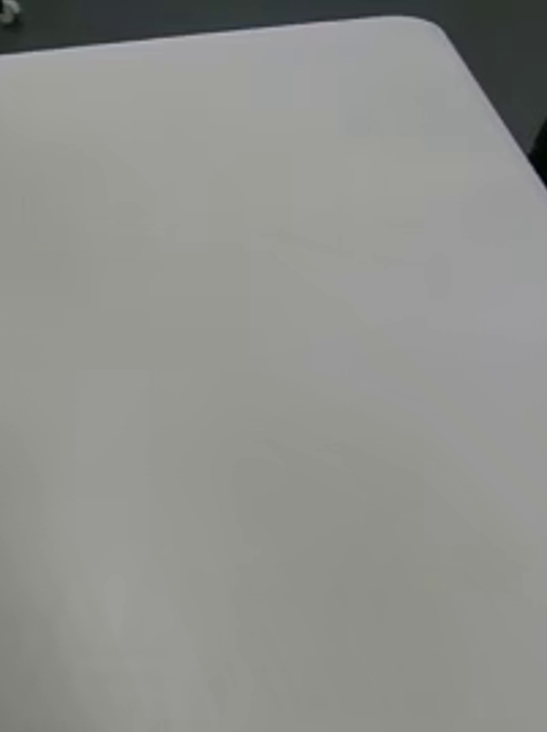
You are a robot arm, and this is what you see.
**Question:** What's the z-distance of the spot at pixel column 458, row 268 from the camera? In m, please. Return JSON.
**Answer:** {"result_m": 0.797}

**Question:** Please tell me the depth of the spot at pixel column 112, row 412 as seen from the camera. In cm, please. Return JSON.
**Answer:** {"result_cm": 66.7}

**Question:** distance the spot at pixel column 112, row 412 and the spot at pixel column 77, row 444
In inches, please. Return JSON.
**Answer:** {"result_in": 1.4}

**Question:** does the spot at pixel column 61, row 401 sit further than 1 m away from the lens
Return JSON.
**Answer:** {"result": false}

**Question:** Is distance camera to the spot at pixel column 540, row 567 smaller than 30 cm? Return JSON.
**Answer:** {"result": false}

